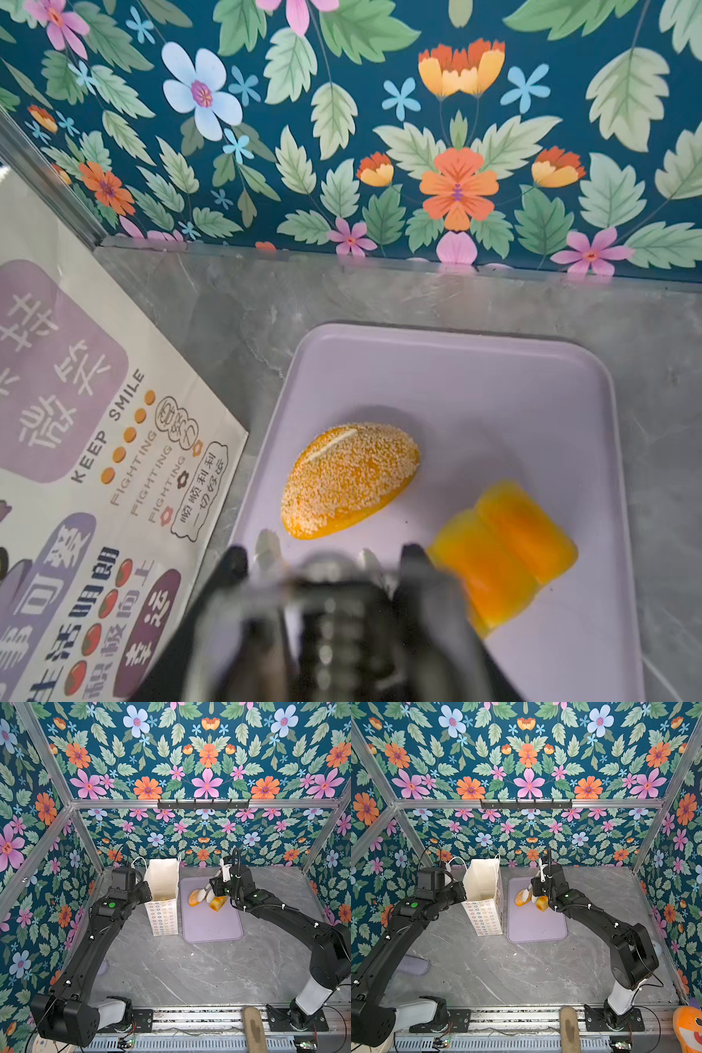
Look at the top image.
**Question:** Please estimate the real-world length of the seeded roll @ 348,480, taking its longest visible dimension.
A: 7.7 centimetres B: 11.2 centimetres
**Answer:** B

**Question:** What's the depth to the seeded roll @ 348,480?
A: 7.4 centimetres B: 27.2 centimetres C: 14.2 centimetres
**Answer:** B

